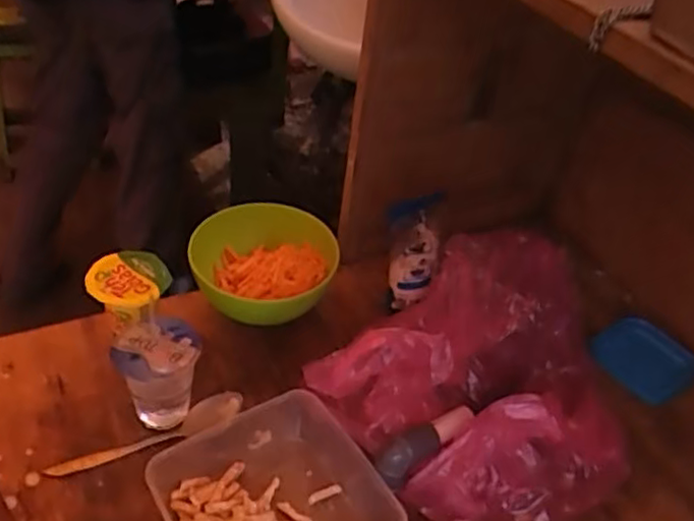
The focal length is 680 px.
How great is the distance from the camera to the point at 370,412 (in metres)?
0.60

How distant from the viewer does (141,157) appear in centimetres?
148.5

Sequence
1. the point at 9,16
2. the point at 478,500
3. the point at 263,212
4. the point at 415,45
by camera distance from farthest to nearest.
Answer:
the point at 9,16 → the point at 263,212 → the point at 415,45 → the point at 478,500

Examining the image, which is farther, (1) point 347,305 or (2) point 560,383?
(1) point 347,305

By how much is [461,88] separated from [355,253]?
23.1cm

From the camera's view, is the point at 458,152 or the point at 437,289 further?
the point at 458,152

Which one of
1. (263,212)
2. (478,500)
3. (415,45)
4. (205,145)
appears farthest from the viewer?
(205,145)

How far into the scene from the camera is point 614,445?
615 mm

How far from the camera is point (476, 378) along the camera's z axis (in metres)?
0.66

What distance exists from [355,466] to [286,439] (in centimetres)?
7.2

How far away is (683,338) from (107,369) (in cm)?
61.0

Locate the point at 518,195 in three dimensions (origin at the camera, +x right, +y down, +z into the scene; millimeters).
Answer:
(212, -80, 837)

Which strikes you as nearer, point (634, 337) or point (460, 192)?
point (634, 337)

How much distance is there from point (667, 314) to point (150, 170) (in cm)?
113.2

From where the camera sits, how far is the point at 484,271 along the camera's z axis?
2.044 ft

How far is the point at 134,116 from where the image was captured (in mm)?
1348

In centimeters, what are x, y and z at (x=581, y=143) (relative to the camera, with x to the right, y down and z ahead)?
(27.3, -13.6, 78.7)

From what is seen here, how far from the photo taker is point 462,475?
1.762ft

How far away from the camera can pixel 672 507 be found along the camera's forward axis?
593 millimetres

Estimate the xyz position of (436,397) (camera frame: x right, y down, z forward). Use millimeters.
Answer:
(85, 131, 646)

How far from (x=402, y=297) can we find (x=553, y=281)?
0.537 ft

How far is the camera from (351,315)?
75.7 centimetres

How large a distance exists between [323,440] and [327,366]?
8.5 cm
